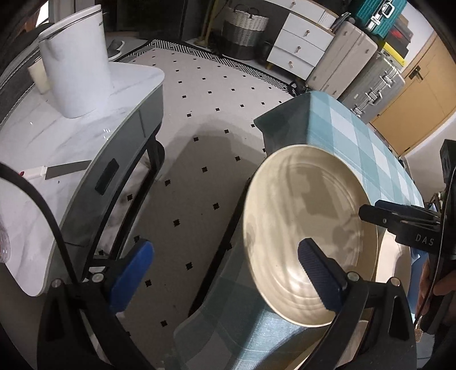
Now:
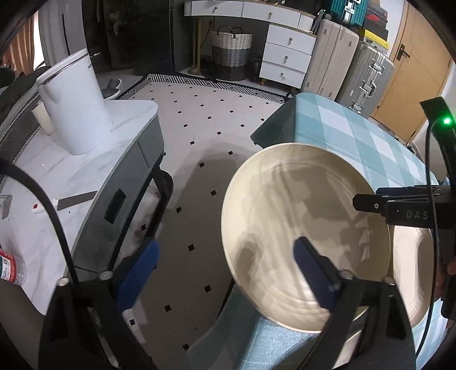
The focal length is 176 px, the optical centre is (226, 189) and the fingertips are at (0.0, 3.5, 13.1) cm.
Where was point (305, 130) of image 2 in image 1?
[317, 131]
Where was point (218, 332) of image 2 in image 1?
[204, 315]
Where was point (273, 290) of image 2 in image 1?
[276, 285]
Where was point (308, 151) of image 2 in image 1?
[320, 155]
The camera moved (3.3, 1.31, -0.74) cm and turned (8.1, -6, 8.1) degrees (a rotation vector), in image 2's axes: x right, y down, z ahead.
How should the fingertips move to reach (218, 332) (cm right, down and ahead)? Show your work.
In image 1: (204, 315)
Lens distortion: too large to triangulate
Estimated depth: about 20.1 cm
Right of the camera: about -1.2 cm
Down from the camera: about 21.8 cm
From the fingertips = (right, down, depth) - fingertips = (-1.2, 21.8, 20.1) - (0.0, 3.5, 13.1) = (-1.2, 18.3, 7.0) cm
Between the fingers? no
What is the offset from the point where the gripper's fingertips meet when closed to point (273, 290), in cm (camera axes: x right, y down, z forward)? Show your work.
In image 1: (276, 285)
Lens distortion: too large to triangulate
Estimated depth: about 12.2 cm
Right of the camera: about 3.8 cm
Down from the camera: about 8.2 cm
From the fingertips = (right, down, depth) - fingertips = (3.8, 8.2, 12.2) - (0.0, 3.5, 13.1) = (3.8, 4.7, -0.9) cm
Between the fingers? no
